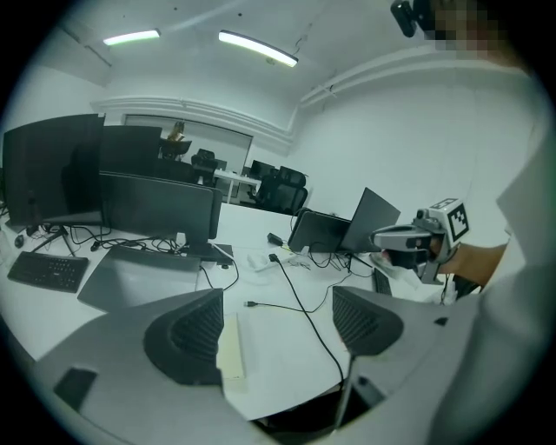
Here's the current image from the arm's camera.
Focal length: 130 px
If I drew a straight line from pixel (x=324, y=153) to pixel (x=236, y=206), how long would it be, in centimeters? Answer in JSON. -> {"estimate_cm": 187.2}
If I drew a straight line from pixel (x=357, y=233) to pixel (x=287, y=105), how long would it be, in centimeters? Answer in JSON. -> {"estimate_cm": 358.9}
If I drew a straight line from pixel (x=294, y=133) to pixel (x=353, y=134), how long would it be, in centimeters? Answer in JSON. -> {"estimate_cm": 194.9}
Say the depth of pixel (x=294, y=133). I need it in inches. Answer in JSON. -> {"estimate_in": 119.9}
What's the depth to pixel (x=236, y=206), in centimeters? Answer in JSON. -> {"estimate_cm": 112.7}
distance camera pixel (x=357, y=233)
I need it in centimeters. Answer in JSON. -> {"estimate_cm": 66.5}
